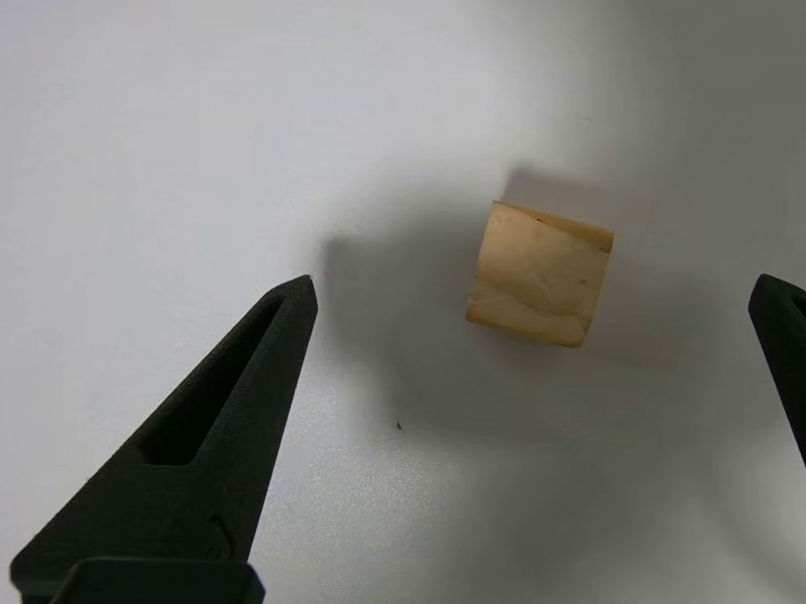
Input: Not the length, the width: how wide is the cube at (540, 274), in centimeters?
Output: About 2.6cm.
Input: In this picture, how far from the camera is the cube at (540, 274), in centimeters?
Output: About 11.4cm.
